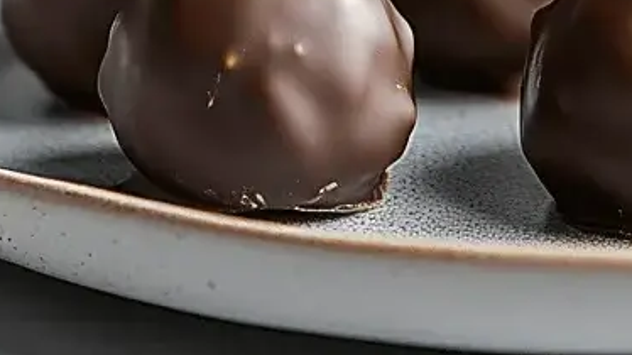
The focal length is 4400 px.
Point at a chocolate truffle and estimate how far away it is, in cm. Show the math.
Location: (262, 76)
Opposite edges: (110, 44), (414, 107)
Size in pixels = sqrt((414 - 110)^2 + (107 - 44)^2) = 310 px
Real size: about 4.1 cm
Distance from the camera = focal length * real size / size in pixels = 4400 * 4.1 / 310 = 58.2 cm
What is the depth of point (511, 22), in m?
0.619
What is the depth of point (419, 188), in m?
0.590
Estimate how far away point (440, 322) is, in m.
0.554
